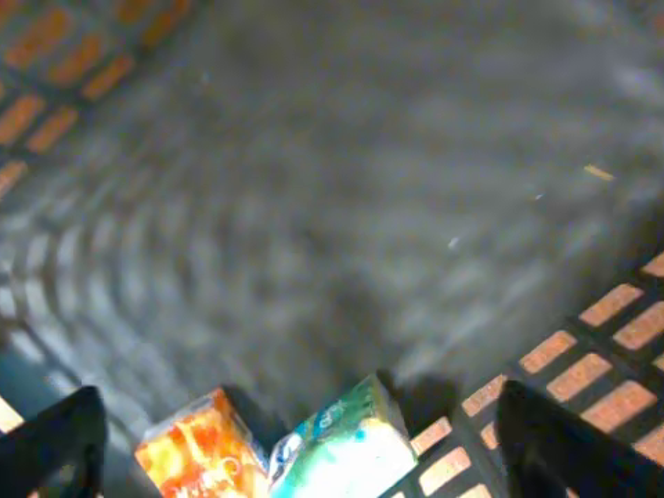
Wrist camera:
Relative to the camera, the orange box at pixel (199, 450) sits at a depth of 228 millimetres.
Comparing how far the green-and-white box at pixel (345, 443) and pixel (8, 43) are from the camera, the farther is the green-and-white box at pixel (345, 443).
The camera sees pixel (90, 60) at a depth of 177 millimetres.
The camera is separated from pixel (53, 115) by 187 millimetres.
